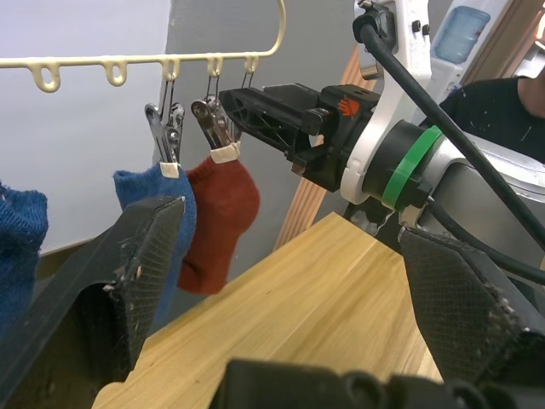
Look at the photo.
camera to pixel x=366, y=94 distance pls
7.4 inches
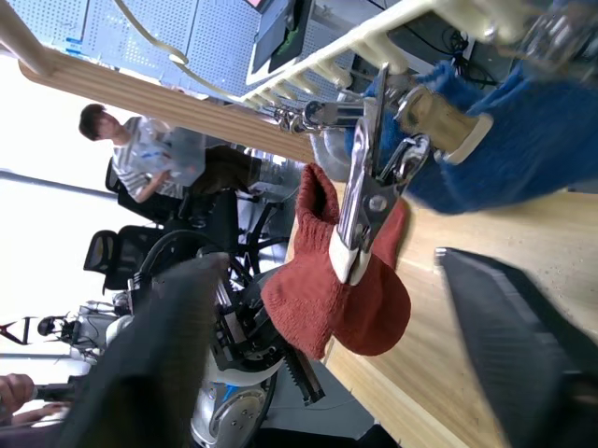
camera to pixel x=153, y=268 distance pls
10.3 inches
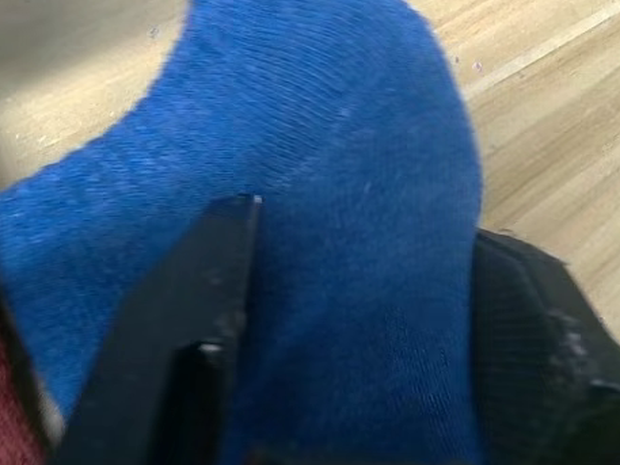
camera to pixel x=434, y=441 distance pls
3.4 inches
